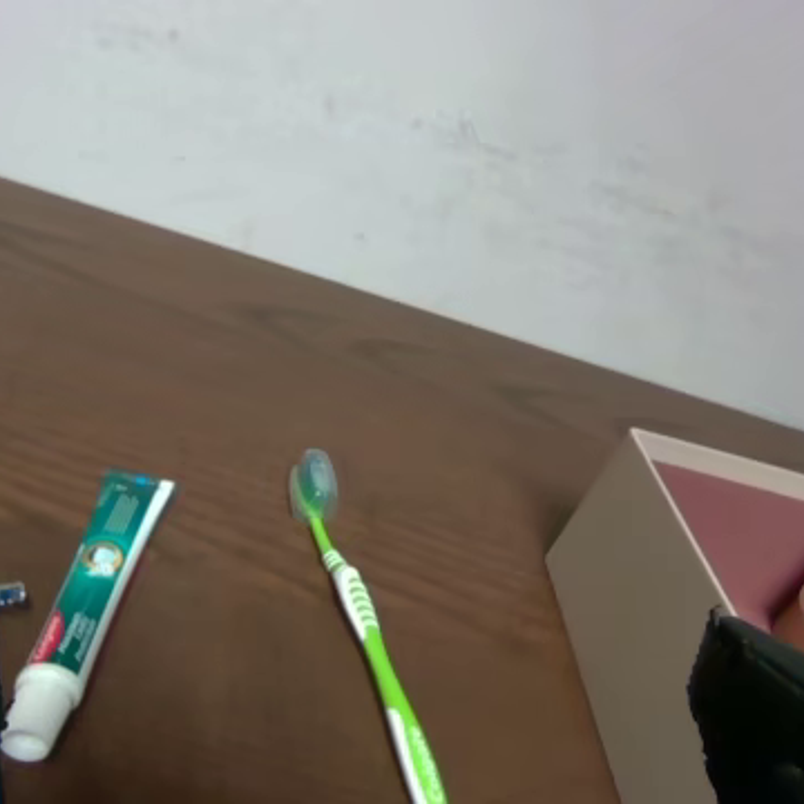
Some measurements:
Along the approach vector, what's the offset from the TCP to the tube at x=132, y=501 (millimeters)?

201 millimeters

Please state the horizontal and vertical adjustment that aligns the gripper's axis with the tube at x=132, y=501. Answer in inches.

3.5 inches to the left, 4.3 inches down

